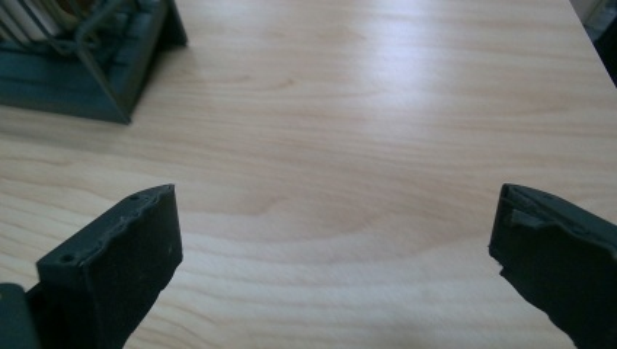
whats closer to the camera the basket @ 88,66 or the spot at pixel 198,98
The basket @ 88,66

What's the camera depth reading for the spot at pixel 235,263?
About 6.0 inches

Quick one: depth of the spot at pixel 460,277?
About 5.6 inches

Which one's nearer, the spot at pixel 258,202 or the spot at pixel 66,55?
The spot at pixel 258,202

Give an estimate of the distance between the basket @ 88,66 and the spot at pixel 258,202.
About 4.8 inches

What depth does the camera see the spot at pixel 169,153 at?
About 7.6 inches

